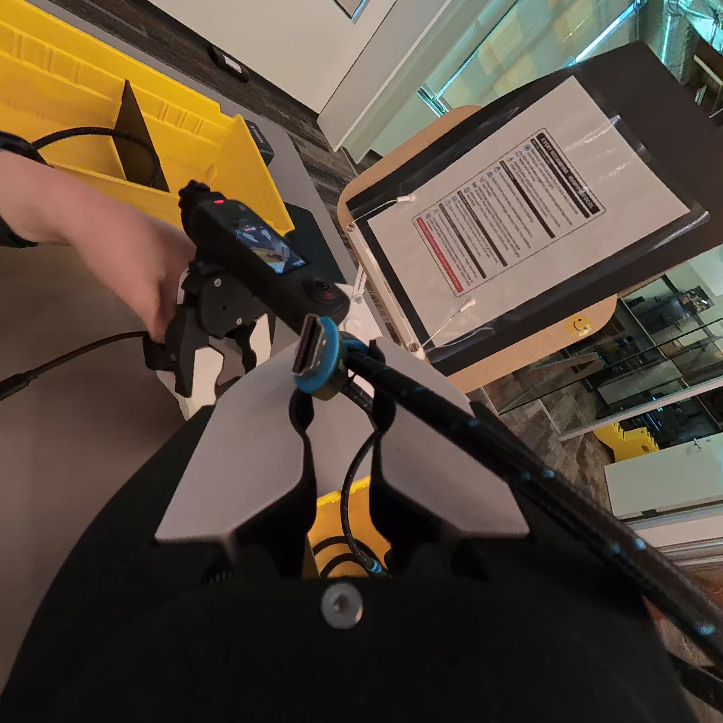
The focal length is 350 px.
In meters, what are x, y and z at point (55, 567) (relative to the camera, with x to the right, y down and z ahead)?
(-0.208, 0.139, 0.225)

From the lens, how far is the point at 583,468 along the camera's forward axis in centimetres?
371.6

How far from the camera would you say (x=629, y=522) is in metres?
3.44

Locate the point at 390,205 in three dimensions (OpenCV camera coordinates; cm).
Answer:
(3.8, -21.4, 48.0)

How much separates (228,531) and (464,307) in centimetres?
41.0

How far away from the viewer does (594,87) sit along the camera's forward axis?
0.40m

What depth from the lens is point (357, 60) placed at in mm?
2996

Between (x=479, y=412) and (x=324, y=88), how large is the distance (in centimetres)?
388.8

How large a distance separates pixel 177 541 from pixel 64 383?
0.30m

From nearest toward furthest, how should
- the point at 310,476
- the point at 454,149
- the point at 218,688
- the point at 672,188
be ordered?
the point at 218,688, the point at 310,476, the point at 672,188, the point at 454,149

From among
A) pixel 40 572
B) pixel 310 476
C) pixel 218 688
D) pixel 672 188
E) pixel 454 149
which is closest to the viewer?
pixel 218 688

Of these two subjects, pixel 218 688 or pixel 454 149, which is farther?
pixel 454 149

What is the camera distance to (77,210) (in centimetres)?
20.5

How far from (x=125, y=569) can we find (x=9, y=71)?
538 millimetres

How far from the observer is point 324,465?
429mm

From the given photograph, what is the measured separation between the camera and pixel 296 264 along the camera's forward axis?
21.9cm

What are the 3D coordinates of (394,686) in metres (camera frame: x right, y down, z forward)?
(0.004, 0.040, 0.043)

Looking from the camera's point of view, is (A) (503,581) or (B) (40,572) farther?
(B) (40,572)

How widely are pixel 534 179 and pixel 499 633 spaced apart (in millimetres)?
486

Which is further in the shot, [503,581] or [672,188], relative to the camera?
[672,188]

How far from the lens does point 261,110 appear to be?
8.423 ft

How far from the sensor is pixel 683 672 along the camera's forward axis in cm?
8.3

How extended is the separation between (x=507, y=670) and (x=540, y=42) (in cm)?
551.5
